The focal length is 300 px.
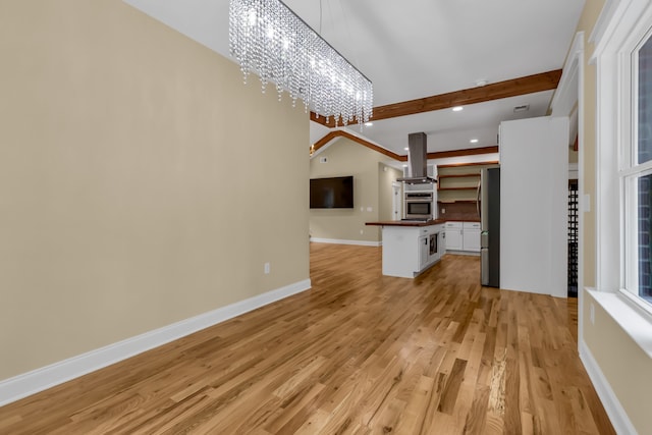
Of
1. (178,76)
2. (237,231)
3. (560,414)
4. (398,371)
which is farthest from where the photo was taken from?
(237,231)

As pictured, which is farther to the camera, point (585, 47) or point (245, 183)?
point (245, 183)

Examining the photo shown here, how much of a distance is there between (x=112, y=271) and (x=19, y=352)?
0.65 metres

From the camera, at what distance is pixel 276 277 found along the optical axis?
3760 millimetres

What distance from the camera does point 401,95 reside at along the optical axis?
4422 millimetres

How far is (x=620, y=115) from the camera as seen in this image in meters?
1.80

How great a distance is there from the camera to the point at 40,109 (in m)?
1.91

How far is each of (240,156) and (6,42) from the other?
181cm

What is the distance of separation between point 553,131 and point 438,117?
1750mm

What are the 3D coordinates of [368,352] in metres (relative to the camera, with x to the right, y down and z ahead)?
(0.33, 1.05, 2.35)

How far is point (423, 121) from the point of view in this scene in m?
5.45

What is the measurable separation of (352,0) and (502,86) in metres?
2.58

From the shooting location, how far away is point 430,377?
2002 millimetres

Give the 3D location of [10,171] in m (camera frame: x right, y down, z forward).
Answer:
(-1.86, -0.27, 1.79)

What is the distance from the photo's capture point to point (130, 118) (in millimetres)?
2357

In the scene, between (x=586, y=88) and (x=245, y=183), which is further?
(x=245, y=183)

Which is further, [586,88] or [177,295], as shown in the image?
[177,295]

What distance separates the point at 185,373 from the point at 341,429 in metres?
1.18

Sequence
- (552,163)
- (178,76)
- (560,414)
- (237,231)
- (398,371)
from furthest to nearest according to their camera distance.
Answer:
(552,163) > (237,231) > (178,76) > (398,371) > (560,414)

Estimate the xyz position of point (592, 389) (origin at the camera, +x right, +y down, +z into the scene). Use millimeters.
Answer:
(1627, 1051, 1856)

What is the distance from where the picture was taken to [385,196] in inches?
372

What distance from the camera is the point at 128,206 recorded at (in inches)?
92.6

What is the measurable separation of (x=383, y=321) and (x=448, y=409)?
1.35 meters
